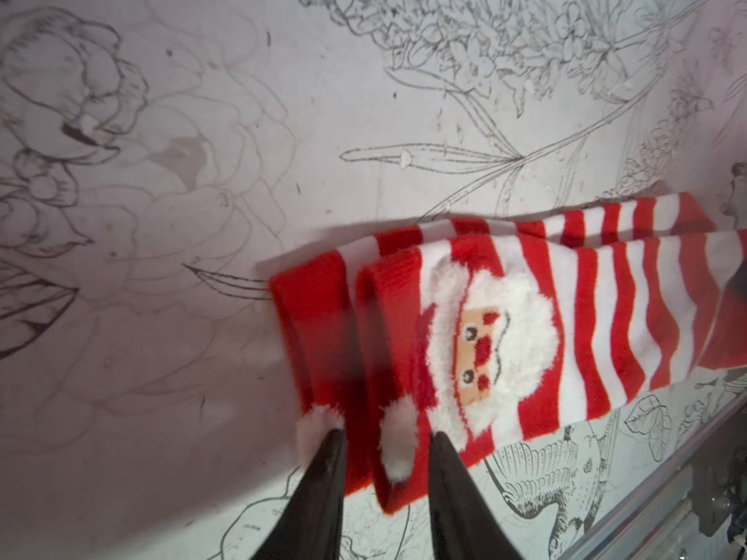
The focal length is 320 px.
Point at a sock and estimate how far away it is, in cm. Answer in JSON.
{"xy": [508, 329], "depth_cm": 12.3}
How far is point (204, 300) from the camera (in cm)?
9.4
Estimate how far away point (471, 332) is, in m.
0.115
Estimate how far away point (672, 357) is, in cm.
17.1
